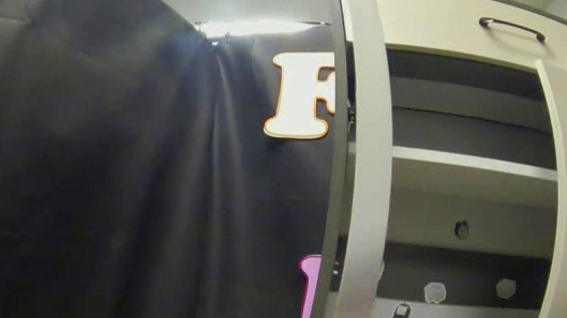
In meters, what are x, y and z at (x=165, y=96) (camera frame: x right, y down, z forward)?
(-0.282, -0.184, 0.811)

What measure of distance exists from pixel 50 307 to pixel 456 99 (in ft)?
2.69

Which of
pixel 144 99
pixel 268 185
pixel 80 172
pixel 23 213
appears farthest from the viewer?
pixel 268 185

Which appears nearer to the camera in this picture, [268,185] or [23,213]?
[23,213]

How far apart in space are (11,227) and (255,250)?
0.64m

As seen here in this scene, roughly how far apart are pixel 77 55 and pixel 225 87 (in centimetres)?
57.0

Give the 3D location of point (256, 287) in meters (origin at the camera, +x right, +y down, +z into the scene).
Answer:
(-0.062, 0.394, 0.871)

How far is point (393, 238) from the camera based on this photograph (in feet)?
2.05

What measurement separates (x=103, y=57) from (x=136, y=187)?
32.6 cm

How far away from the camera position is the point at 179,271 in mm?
793

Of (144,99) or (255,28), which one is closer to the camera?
(144,99)

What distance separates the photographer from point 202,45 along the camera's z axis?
1.02 m

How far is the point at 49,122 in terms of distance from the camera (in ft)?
1.53

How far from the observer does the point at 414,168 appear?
18.11 inches

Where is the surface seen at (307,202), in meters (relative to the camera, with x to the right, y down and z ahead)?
(0.064, 0.130, 0.909)

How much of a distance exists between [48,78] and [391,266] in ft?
2.38

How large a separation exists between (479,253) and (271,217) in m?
0.55

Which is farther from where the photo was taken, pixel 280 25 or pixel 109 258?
pixel 280 25

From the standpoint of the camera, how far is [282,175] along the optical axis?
0.95m

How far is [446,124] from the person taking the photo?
0.65 meters

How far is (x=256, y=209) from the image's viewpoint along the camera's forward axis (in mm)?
934

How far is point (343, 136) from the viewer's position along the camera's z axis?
1.275ft

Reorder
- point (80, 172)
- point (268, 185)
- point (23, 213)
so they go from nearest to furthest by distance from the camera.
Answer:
point (23, 213)
point (80, 172)
point (268, 185)
